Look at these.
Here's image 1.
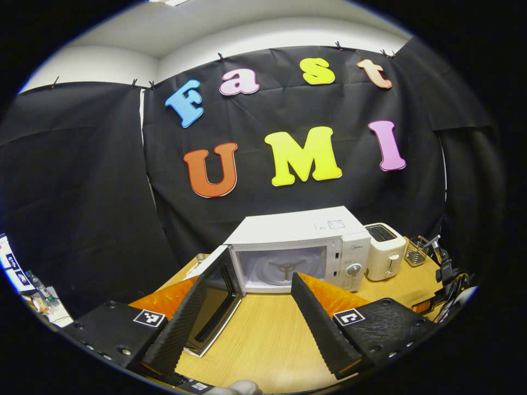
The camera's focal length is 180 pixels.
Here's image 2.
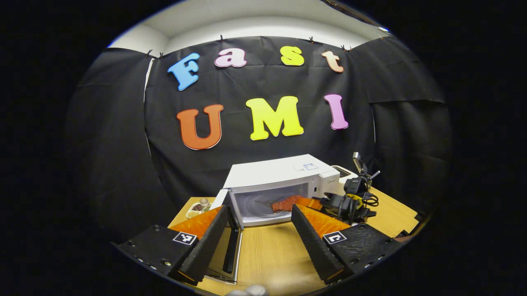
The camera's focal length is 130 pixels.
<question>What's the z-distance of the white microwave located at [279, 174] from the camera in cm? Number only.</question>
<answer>43.4</answer>
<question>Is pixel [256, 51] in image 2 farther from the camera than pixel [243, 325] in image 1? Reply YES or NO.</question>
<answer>YES</answer>
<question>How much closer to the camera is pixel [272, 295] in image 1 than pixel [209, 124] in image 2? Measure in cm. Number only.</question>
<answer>22.8</answer>
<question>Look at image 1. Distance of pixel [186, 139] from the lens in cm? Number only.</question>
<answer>83.1</answer>
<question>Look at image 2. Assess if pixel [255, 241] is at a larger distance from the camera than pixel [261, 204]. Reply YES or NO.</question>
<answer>NO</answer>
